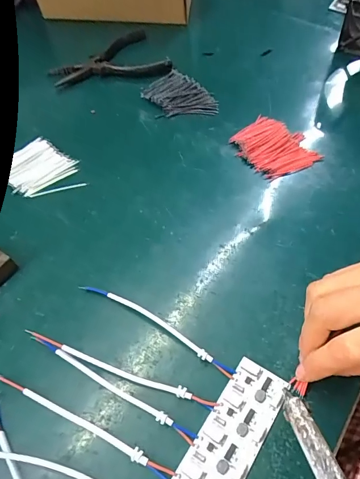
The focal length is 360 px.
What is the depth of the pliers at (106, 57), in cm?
46.4
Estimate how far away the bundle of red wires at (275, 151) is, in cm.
38.1
